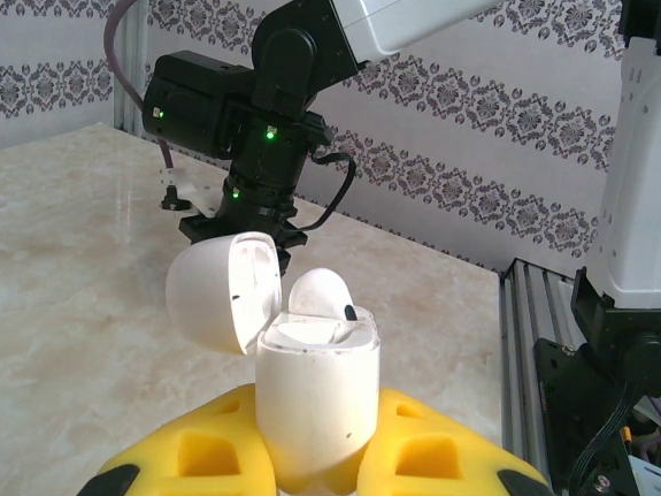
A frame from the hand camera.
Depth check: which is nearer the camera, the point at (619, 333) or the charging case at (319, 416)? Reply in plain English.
Depth-wise, of the point at (619, 333) and the charging case at (319, 416), the nearer is the charging case at (319, 416).

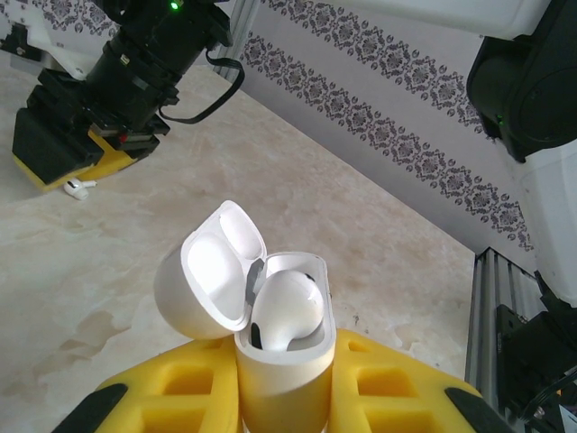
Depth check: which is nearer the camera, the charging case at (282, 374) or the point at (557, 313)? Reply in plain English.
Depth-wise, of the charging case at (282, 374) and the point at (557, 313), the nearer is the charging case at (282, 374).

